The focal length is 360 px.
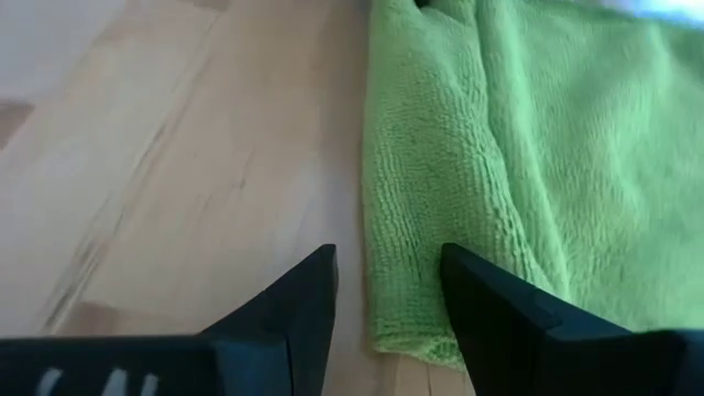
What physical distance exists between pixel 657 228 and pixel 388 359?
11.7 centimetres

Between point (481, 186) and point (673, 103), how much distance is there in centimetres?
13.5

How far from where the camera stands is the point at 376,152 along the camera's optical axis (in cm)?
12.4

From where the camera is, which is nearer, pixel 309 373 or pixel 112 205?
pixel 309 373

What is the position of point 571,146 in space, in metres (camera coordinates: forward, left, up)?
(0.147, -0.089, 0.022)

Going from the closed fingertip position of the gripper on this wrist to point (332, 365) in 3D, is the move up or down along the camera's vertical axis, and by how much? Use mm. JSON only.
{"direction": "down", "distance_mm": 28}

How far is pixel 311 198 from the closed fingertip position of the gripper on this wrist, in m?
0.034

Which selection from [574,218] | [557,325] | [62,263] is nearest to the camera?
[557,325]

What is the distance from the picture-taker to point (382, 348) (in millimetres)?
100

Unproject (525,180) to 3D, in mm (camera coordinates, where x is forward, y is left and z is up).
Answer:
(129, -62, 7)

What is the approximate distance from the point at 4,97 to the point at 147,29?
2.04 inches

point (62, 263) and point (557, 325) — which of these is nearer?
point (557, 325)

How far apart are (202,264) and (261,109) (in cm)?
6.0

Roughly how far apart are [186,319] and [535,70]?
0.173 m

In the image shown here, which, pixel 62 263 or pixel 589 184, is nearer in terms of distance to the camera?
pixel 62 263

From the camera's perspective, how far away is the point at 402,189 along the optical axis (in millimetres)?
118

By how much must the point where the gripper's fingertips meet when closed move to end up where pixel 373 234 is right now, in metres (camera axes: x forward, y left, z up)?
(0.005, 0.005, 0.007)

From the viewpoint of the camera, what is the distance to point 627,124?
0.514 ft

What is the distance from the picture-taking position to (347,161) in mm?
130

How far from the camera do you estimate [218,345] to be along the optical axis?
35mm

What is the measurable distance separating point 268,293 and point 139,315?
48mm

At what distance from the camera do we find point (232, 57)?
0.456 ft

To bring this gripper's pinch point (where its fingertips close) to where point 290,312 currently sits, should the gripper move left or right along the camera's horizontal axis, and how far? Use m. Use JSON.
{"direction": "left", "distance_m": 0.022}

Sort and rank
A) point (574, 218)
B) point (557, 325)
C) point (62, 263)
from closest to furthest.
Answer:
point (557, 325), point (62, 263), point (574, 218)

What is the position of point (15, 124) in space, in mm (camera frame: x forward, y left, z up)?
(111, 107, 23)

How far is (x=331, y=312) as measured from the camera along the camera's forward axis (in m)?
0.095

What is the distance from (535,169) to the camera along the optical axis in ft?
0.439
